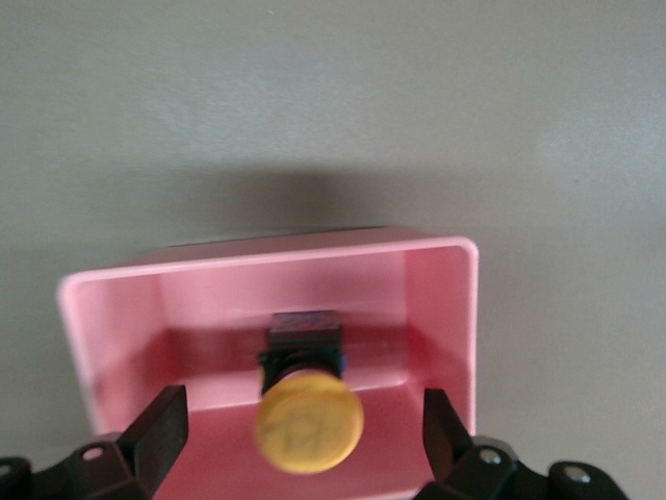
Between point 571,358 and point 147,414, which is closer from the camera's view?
point 147,414

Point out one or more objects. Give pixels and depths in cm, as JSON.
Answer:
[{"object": "pink bin", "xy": [272, 251], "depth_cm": 15.6}, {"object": "yellow button", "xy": [309, 422], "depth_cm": 13.6}]

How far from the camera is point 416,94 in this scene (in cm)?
20.0

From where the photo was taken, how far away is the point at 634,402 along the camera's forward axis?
256 mm

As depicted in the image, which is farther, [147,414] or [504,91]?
[504,91]

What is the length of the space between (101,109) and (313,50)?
0.336 feet

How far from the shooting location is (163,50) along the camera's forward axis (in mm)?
182

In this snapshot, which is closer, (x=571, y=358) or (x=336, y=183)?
(x=336, y=183)

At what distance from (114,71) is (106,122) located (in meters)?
0.023

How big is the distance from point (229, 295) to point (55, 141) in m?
0.107

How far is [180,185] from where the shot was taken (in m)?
0.195

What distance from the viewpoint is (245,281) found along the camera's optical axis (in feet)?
0.675

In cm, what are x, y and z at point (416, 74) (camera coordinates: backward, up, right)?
(-19.8, 8.7, 4.0)

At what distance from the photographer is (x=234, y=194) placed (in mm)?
199

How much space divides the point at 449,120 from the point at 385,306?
0.103 metres

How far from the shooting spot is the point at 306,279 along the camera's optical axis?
21.1 cm

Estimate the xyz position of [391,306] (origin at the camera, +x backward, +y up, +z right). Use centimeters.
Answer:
(-22.0, -3.0, 3.1)

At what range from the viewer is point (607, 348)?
0.245 meters
